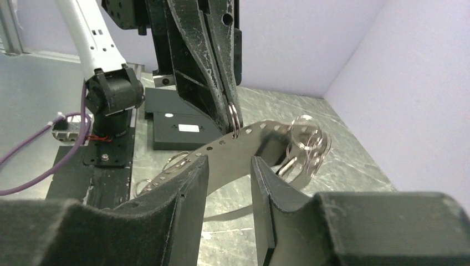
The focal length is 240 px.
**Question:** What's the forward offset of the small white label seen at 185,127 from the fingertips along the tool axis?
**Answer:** 287 millimeters

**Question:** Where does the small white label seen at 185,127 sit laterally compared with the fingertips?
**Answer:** left by 121 millimeters

